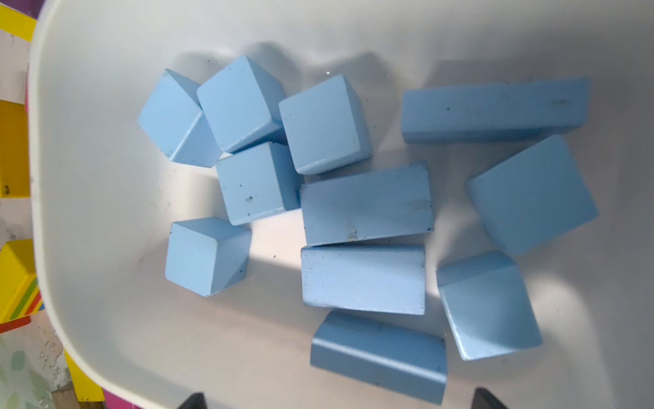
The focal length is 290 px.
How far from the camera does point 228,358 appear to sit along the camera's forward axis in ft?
0.496

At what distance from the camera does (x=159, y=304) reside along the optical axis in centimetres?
17.0

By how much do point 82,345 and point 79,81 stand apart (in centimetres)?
11.2

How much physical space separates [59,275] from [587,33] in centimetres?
22.5

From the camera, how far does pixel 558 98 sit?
101mm

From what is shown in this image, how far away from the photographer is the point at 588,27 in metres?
0.092

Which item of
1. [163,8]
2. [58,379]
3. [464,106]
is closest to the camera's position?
[464,106]

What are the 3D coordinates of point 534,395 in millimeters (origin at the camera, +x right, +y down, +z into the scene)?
(94, 80, 125)

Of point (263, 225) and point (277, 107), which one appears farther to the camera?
point (263, 225)

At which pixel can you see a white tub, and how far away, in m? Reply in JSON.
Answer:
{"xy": [112, 280], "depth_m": 0.157}

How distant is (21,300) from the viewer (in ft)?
0.698

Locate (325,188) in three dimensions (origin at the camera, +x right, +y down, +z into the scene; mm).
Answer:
(0, -6, 141)

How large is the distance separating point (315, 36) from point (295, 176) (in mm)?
57

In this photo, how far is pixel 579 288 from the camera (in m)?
0.121

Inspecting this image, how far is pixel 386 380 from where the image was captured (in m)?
0.124

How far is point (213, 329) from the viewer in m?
0.171

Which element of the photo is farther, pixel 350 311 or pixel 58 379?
pixel 58 379

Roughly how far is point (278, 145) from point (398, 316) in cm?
9.9
